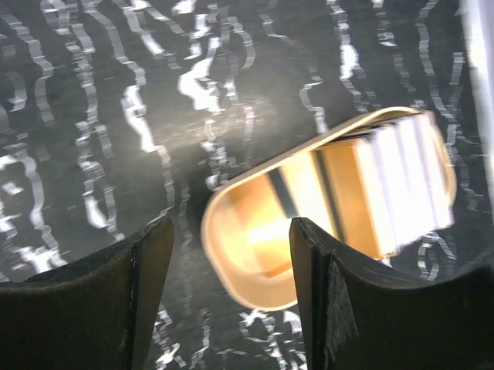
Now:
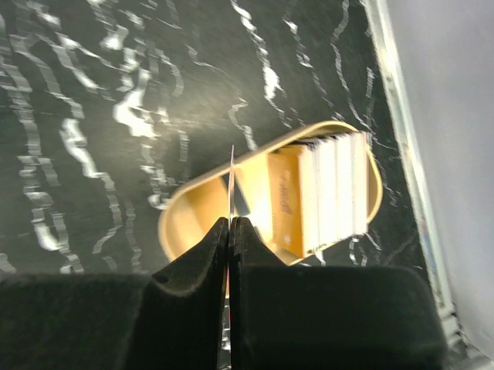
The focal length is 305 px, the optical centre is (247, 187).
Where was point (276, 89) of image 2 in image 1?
[354, 68]
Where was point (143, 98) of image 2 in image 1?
[211, 68]
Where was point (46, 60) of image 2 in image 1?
[114, 20]
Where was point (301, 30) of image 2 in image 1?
[387, 4]
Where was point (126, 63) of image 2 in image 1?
[195, 28]
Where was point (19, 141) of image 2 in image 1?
[78, 106]
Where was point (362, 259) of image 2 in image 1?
[432, 268]
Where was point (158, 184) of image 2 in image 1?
[218, 164]
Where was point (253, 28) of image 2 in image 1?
[335, 0]
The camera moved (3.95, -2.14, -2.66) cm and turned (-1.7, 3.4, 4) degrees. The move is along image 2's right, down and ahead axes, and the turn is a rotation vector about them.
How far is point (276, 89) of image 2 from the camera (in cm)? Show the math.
Match in image 1: (354, 68)
Lens distortion: small
With the camera's turn undone = (354, 68) rotated by (1.7, -3.4, -4) degrees = (327, 53)
Shift in x = 327 - 276 = 51 px
Pixels from centre = 327 - 247 = 80 px
Depth = (focal length * move right - pixels from centre * move ahead) / shift = (305 * 3.95 - 80 * (-2.66)) / 51 = (1204.75 - (-212.8)) / 51 = 1417.55 / 51 = 27.8 cm
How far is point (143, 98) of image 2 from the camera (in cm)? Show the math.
Match in image 1: (211, 68)
Lens distortion: small
With the camera's turn undone = (211, 68) rotated by (1.7, -3.4, -4) degrees = (183, 60)
Shift in x = 183 - 143 = 40 px
Pixels from centre = 183 - 247 = -64 px
Depth = (focal length * move right - pixels from centre * move ahead) / shift = (305 * 3.95 - (-64) * (-2.66)) / 40 = (1204.75 - 170.24) / 40 = 1034.51 / 40 = 25.9 cm
